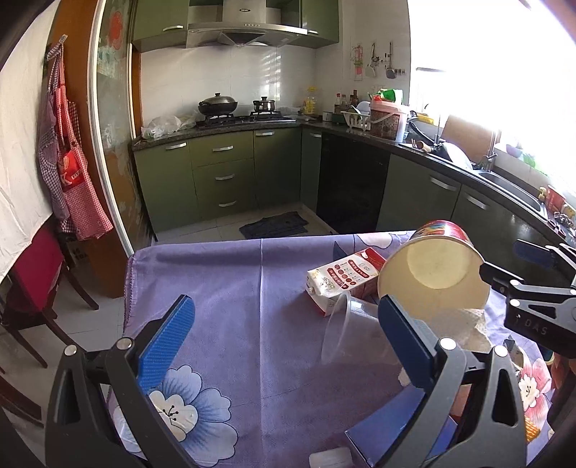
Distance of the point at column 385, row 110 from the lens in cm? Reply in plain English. 92.8 centimeters, roughly.
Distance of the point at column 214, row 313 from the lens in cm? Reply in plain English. 25.4 centimeters, roughly.
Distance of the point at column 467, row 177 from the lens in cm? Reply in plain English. 60.9 centimeters, roughly.
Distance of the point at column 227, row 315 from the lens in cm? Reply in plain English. 25.3 centimeters, roughly.
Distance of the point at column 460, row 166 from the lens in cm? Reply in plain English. 69.6 centimeters, roughly.
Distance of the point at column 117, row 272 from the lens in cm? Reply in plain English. 96.6 centimeters, roughly.
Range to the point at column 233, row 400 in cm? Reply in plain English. It's roughly 16.5 centimeters from the lens.
